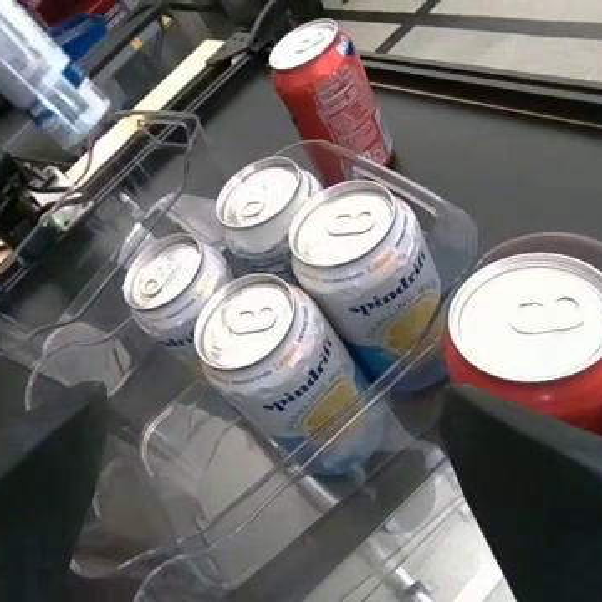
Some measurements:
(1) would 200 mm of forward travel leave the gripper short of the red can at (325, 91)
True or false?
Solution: True.
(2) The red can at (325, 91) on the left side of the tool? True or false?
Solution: False.
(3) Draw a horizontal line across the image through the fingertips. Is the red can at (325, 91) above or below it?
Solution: Above.
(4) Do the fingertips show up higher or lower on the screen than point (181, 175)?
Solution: Lower.
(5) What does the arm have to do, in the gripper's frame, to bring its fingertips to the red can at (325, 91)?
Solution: Right: 62 mm, then up: 63 mm, then forward: 327 mm.
